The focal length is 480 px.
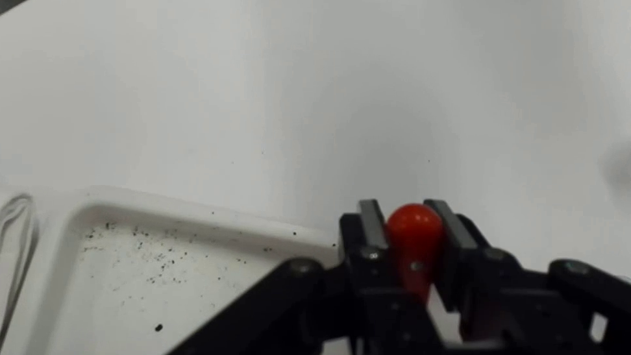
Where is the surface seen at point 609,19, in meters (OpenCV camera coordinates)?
(0.256, -0.138, 0.418)

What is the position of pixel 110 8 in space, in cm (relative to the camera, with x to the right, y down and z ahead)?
(-15.8, -13.0, 36.6)

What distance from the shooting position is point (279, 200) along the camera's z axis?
1.082ft

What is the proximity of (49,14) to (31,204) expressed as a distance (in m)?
0.162

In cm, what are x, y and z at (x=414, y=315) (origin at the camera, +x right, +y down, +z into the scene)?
(2.0, 2.8, 9.7)

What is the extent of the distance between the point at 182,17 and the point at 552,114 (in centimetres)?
29.9

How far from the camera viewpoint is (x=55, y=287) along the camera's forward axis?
279 millimetres

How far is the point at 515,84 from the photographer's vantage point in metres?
0.383

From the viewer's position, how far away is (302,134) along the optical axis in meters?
0.348

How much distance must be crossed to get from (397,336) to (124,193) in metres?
0.240

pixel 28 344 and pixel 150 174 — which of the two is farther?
pixel 150 174

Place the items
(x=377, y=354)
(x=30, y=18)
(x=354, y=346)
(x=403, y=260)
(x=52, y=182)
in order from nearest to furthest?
(x=377, y=354), (x=354, y=346), (x=403, y=260), (x=52, y=182), (x=30, y=18)

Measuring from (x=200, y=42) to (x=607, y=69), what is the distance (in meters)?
0.333

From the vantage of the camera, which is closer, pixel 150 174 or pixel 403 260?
pixel 403 260

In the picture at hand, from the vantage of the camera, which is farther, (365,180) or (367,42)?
(367,42)

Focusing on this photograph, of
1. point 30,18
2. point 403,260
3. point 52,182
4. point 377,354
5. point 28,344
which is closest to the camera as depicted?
point 377,354

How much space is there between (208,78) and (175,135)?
0.168 ft

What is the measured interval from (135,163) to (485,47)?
0.944 feet

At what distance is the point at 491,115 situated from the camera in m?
0.371

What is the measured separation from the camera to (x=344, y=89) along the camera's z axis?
36.4cm

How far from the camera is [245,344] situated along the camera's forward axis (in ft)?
0.307

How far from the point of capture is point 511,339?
99 millimetres

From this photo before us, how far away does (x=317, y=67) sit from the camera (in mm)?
368
